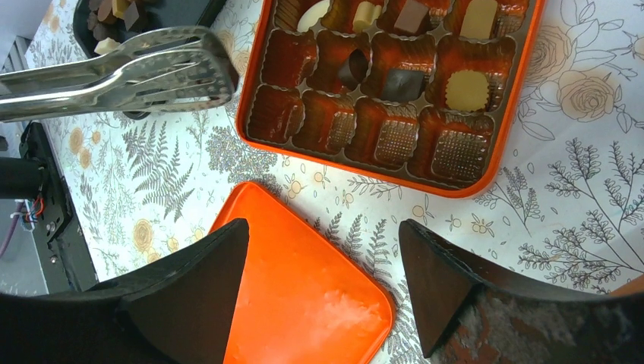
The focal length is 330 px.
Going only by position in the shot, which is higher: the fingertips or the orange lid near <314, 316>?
The fingertips are higher in the shot.
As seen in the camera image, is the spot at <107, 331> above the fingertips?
No.
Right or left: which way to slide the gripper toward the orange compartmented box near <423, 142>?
I'd say right.
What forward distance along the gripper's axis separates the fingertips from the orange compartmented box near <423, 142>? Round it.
Roughly 3 inches.
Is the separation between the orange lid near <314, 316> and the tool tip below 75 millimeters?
no
